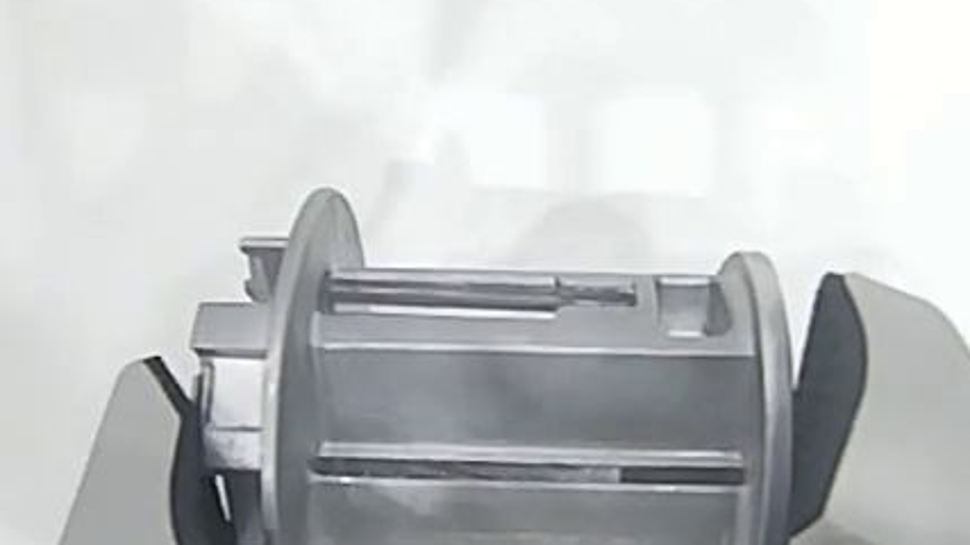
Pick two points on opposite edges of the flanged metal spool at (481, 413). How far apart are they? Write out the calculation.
True span ≈ 6.0 cm
Opposite edges: (182, 431), (790, 395)
Apparent span = √((790 - 182)² + (431 - 395)²) = 609 px
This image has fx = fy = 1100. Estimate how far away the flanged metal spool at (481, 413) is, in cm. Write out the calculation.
Distance from the camera = focal length · true span / apparent span = 1100 · 6.0 / 609 = 10.8 cm
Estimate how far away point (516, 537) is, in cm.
11.2
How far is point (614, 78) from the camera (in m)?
0.18
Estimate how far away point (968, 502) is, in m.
0.09
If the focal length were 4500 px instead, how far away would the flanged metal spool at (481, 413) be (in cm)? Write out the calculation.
Distance from the camera = focal length · true span / apparent span = 4500 · 6.0 / 609 = 44.3 cm
